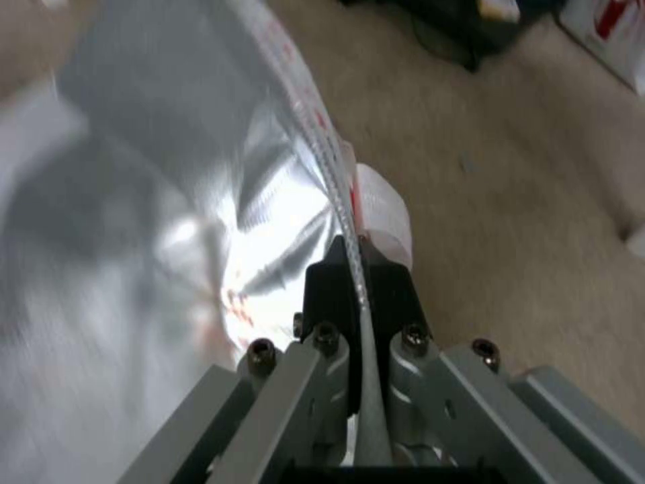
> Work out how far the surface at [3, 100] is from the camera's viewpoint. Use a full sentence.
The surface at [3, 100] sits 608 millimeters from the camera.
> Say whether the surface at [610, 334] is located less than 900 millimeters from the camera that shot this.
Yes.
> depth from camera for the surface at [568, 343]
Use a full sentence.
By my estimate, the surface at [568, 343] is 461 millimeters from the camera.
